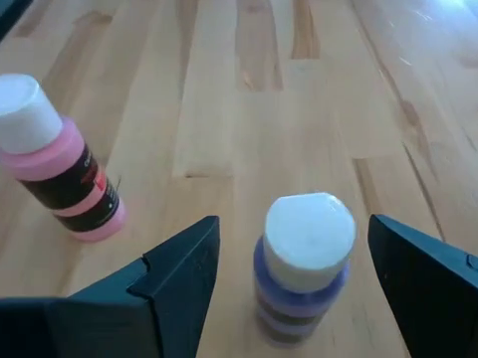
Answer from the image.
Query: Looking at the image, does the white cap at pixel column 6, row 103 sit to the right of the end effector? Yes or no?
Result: No
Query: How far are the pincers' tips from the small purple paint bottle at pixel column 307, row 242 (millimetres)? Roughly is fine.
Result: 16 mm
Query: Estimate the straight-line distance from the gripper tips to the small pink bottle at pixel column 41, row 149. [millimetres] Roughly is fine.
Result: 118 mm
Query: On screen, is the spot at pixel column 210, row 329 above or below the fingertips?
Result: Below
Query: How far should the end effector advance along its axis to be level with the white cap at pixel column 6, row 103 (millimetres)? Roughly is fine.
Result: 31 mm
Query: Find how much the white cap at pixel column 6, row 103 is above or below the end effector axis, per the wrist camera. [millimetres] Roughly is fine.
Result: Up by 39 mm
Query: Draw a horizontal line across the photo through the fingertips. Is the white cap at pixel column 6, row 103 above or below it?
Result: Above
